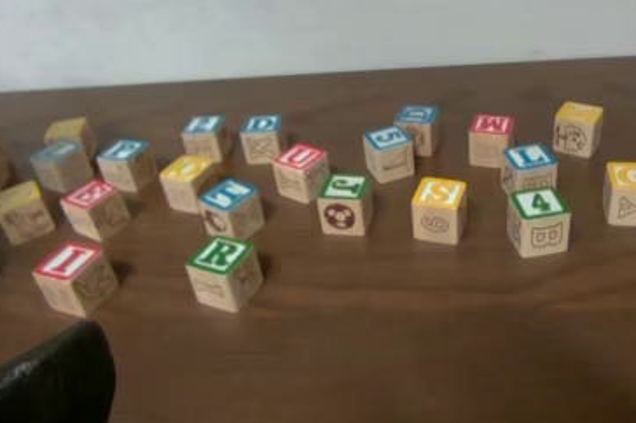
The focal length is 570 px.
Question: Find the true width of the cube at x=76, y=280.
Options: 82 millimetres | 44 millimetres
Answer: 44 millimetres

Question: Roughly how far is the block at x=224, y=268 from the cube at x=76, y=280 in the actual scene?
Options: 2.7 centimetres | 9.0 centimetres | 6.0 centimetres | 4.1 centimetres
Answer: 9.0 centimetres

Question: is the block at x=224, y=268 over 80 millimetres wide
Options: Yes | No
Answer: No

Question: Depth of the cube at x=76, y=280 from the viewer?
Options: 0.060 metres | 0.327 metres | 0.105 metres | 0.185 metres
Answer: 0.327 metres

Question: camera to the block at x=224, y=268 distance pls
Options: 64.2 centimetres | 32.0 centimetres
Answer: 32.0 centimetres

